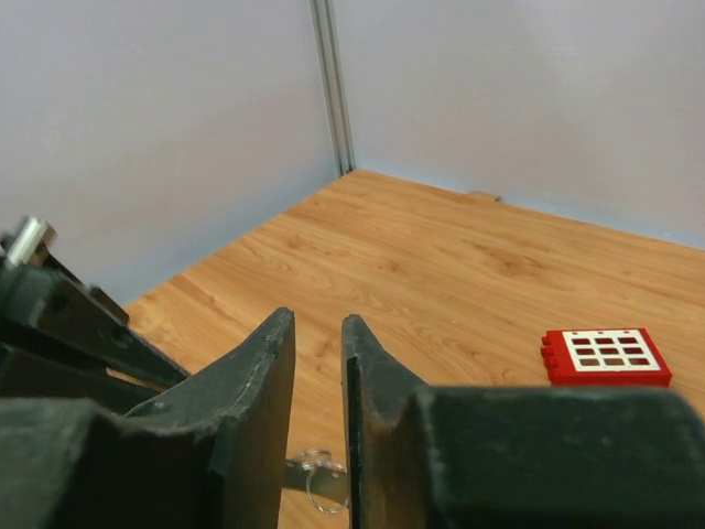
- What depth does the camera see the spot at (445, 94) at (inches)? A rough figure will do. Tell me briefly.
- I'd estimate 31 inches.
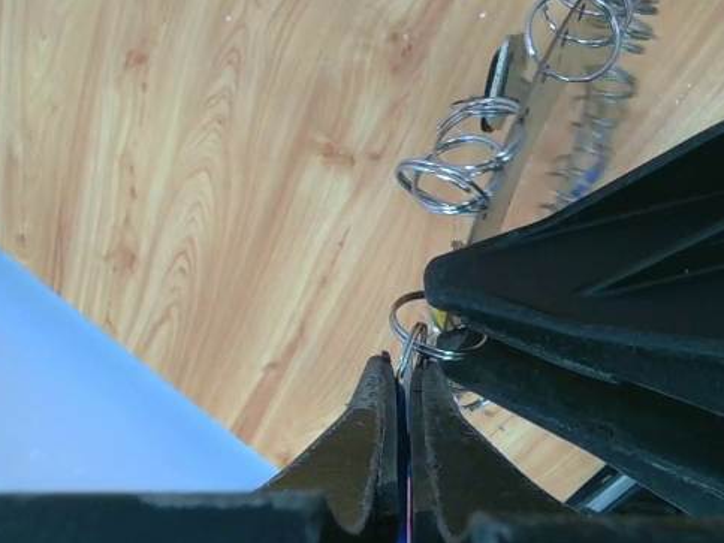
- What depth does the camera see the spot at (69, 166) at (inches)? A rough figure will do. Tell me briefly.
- I'd estimate 24 inches.
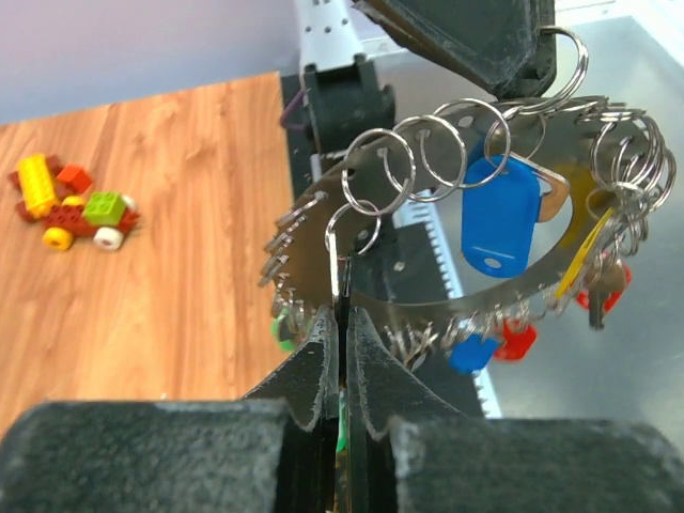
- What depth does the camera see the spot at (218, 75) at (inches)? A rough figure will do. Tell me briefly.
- I'd estimate 29 inches.
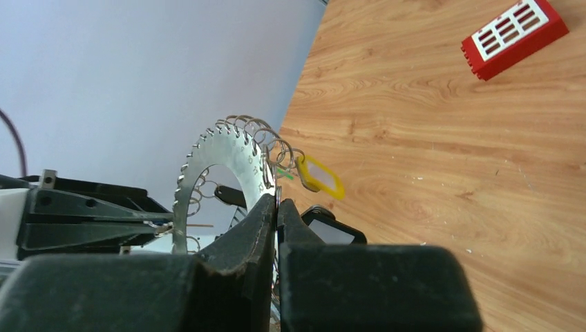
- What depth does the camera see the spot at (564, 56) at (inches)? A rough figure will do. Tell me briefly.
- I'd estimate 14 inches.
